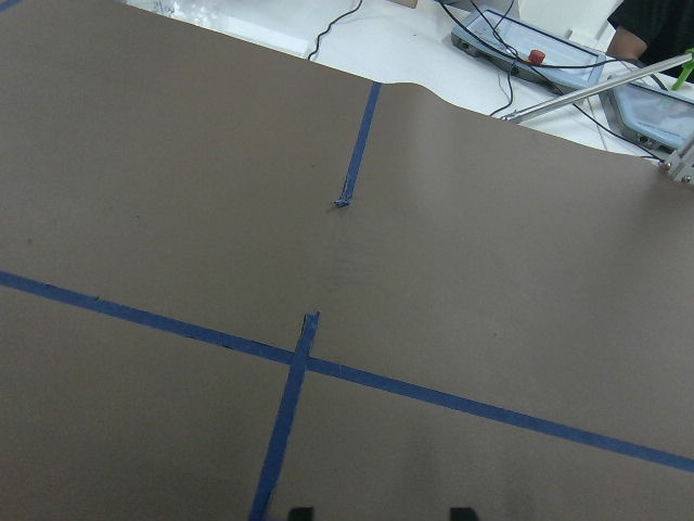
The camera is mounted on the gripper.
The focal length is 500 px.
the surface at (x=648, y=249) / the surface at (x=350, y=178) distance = 0.30 meters
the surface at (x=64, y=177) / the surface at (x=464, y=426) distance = 0.34 meters
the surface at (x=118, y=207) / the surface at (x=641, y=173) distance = 0.56 meters
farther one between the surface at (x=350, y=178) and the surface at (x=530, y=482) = the surface at (x=350, y=178)
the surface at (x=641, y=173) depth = 0.59 meters
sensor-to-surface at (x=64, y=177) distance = 0.38 meters
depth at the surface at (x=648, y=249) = 0.49 meters
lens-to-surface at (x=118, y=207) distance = 0.37 meters
